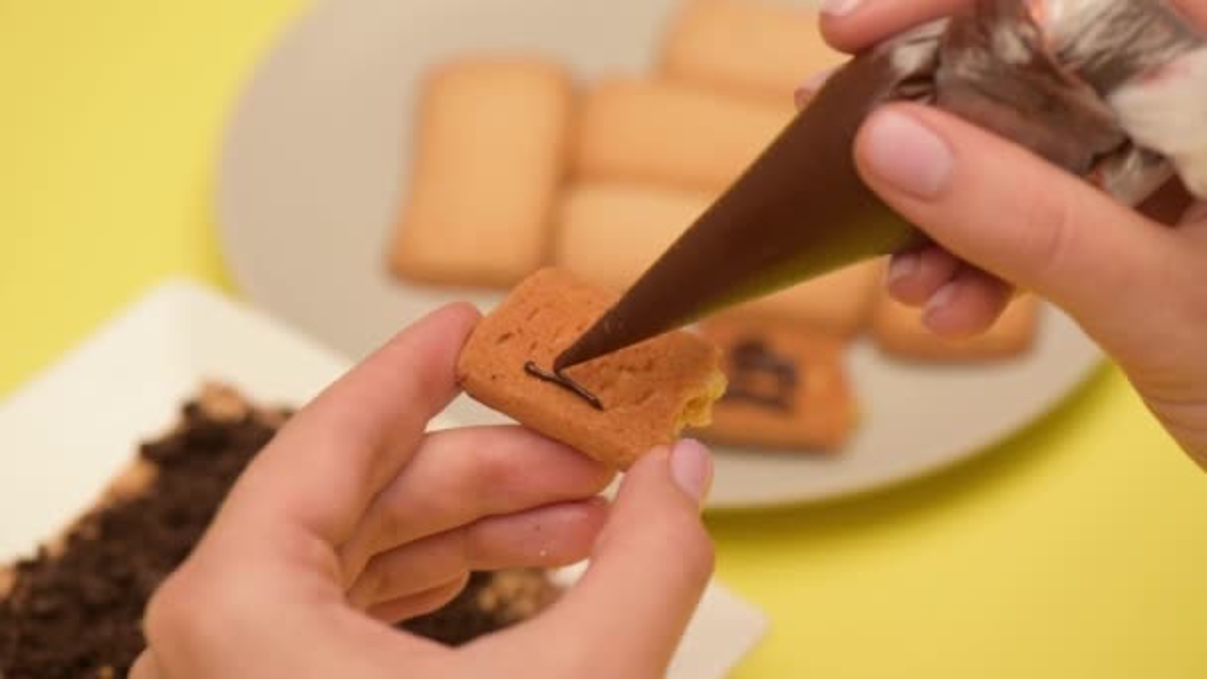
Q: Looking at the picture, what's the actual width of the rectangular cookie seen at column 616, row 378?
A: 3.3 centimeters
